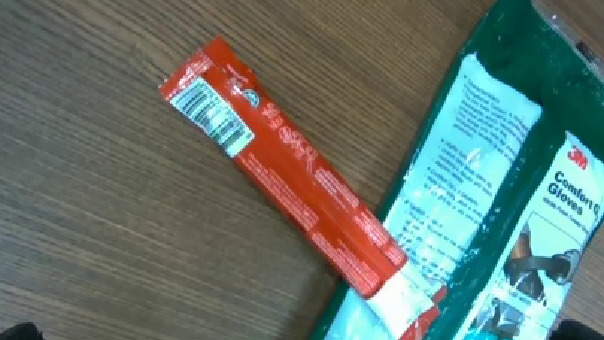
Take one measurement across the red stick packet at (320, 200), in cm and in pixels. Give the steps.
Actual span ≈ 16.1 cm
Endpoints: (187, 62), (434, 317)
Apparent span = √((434 - 187)² + (317 - 62)²) = 355 px
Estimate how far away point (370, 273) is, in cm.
21.4
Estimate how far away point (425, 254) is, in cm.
22.7
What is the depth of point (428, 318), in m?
0.231
